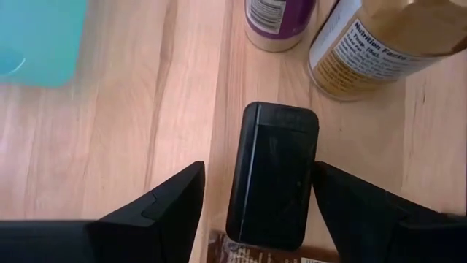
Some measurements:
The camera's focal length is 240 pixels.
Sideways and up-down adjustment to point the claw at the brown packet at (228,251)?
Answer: Shift it 1.5 centimeters left and 8.0 centimeters down.
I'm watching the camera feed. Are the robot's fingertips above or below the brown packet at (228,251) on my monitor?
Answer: The robot's fingertips appear above the brown packet at (228,251) in the frame.
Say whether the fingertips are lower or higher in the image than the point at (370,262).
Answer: The fingertips are higher in the image.
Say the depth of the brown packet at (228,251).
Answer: It's 16.7 centimeters away.
